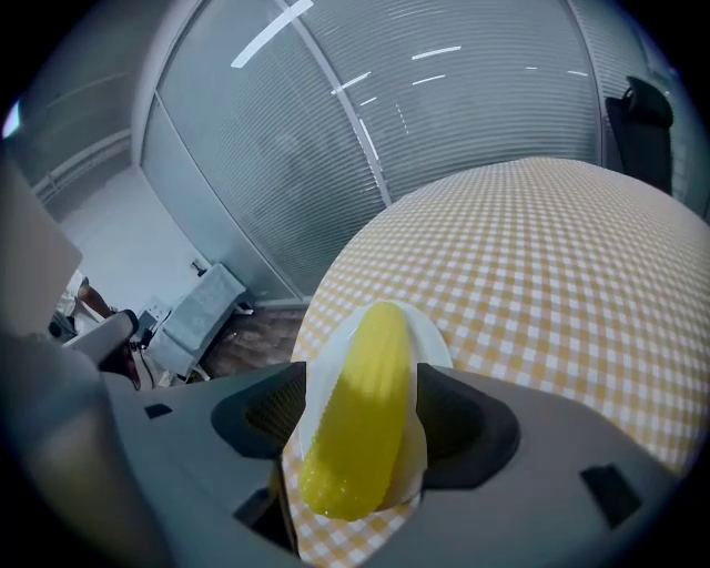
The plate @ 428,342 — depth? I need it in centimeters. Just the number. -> 13
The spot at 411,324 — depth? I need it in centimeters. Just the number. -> 15
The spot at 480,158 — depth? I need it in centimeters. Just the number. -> 48
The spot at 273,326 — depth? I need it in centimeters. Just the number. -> 159
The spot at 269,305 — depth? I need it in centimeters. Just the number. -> 190
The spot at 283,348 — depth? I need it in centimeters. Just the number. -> 130
